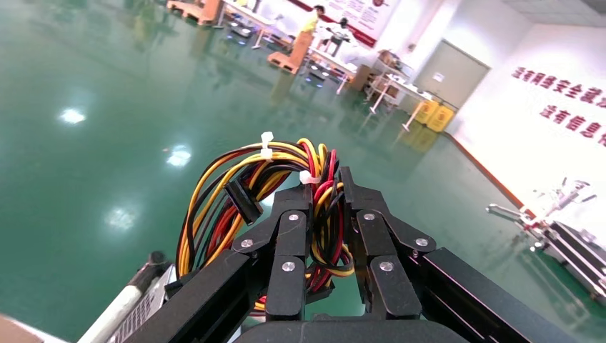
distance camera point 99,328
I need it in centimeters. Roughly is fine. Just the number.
43
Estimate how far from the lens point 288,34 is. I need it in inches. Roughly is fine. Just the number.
302
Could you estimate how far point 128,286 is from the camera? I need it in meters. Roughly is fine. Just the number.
0.49
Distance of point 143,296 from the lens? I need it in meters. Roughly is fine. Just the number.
0.50
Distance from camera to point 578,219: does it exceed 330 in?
No.
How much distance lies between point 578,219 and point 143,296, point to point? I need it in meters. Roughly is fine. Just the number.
6.44
